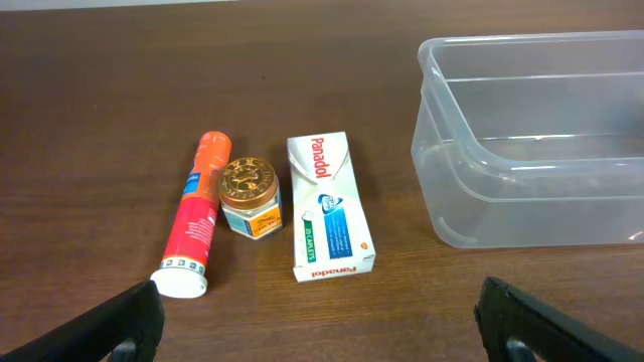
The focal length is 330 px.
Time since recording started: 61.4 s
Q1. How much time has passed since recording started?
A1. 61.4 seconds have passed since recording started.

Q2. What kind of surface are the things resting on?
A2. They are resting on a dark brown wooden surface.

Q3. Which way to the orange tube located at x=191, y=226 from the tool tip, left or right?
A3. left

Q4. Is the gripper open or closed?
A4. The gripper is open.

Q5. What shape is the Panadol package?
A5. It is a long rectangular box.

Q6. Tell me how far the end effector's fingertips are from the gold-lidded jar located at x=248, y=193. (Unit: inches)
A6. 5.3 in

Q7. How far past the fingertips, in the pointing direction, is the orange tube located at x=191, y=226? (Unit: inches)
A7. 4.5 in

